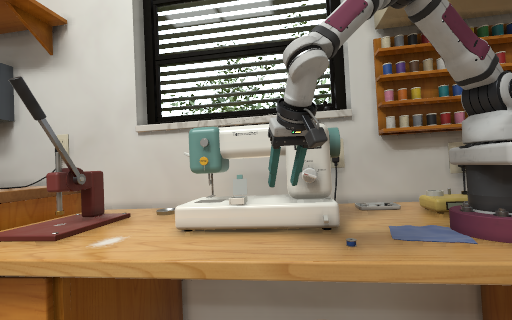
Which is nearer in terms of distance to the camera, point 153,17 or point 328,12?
point 328,12

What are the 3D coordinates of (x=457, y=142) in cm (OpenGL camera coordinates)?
(75.2, 6.5, -95.5)

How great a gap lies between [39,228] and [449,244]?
1.01m

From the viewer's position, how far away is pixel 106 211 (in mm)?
1106

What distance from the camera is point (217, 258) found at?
0.47 metres

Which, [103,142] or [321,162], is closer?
[321,162]

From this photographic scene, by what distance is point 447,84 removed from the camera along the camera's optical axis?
3.142 ft

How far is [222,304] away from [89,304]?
1.941 feet

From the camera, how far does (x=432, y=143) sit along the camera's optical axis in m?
0.97

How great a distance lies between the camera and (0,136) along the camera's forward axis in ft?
4.14

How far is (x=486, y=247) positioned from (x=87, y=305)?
33.58 inches

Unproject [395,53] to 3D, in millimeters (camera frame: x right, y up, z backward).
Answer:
(532, 406, -976)

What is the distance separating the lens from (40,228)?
2.401 ft

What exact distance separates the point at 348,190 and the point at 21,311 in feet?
3.30

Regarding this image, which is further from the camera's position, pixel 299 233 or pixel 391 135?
pixel 391 135

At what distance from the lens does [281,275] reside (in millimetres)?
435

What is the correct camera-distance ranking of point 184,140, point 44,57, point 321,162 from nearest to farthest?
point 321,162, point 184,140, point 44,57

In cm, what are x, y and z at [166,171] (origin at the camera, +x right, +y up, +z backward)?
(-39.6, -5.1, -113.0)

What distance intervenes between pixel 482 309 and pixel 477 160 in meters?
0.79

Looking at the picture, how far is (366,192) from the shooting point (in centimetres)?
100.5

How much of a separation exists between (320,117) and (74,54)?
117.8 cm

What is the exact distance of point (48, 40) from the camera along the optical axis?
1202 millimetres

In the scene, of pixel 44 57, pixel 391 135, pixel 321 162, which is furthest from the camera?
pixel 44 57
